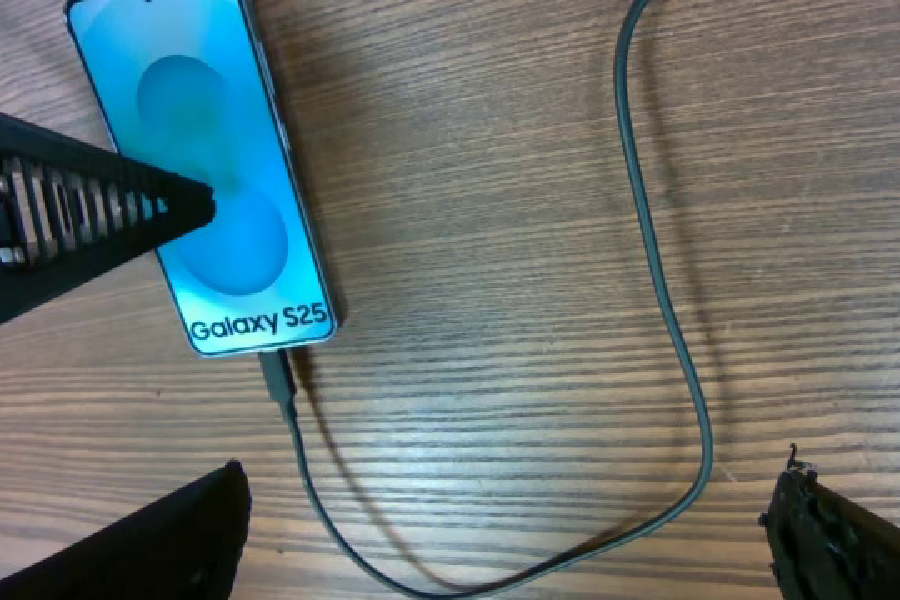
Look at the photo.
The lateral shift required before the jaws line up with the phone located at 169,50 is 5 inches left.
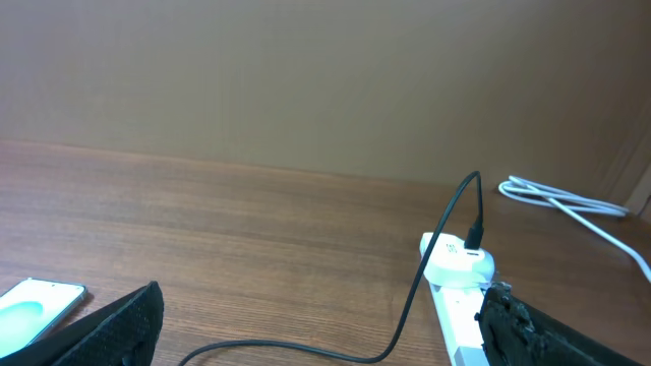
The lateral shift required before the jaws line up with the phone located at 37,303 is 10 inches left.
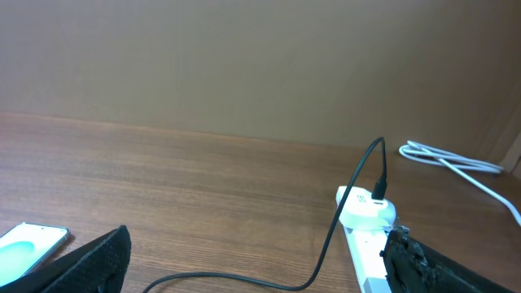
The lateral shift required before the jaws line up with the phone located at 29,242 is 10 inches left.
